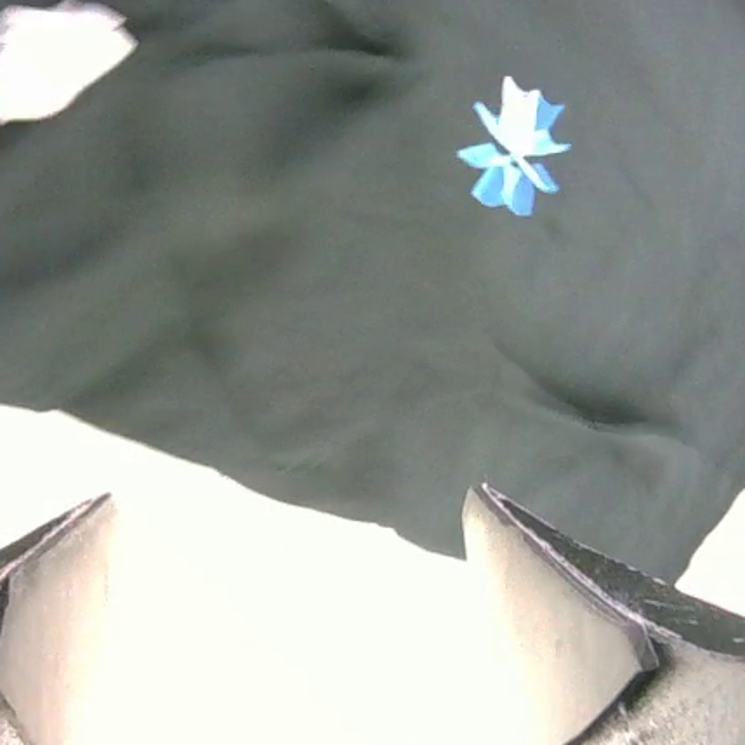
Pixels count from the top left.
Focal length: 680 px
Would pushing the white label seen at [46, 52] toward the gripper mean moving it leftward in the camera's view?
No.
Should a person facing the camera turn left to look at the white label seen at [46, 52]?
No.
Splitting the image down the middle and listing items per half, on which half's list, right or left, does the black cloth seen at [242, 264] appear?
Left.
